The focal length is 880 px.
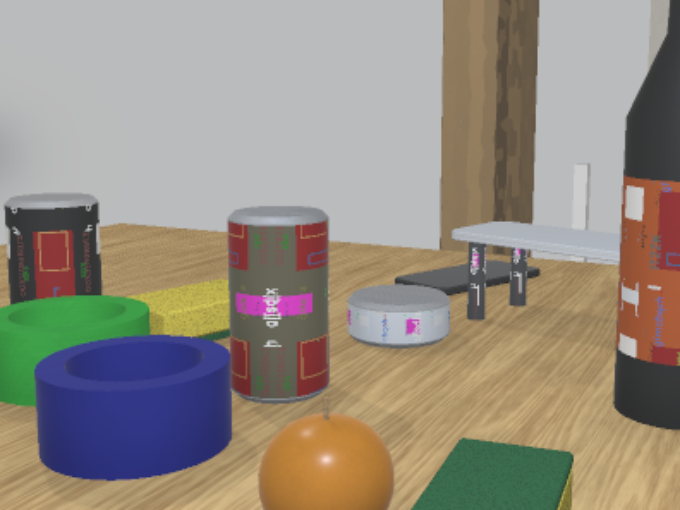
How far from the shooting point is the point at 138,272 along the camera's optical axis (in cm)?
100.6

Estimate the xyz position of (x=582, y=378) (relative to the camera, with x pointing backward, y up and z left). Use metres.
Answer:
(-0.617, -0.088, -0.173)

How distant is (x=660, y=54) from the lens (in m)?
0.513

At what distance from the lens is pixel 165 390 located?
0.467m

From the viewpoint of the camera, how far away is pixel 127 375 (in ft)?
1.808

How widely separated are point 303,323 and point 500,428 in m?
0.140

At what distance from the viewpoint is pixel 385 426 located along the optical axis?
53.5 centimetres

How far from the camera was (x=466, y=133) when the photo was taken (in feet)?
7.349

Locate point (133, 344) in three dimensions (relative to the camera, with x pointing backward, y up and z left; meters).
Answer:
(-0.549, -0.054, 0.125)

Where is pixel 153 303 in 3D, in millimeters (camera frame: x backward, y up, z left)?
(-721, -38, 149)

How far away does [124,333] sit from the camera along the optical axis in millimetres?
597

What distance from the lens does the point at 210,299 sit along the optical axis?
0.731 meters

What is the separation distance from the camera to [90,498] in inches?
17.68
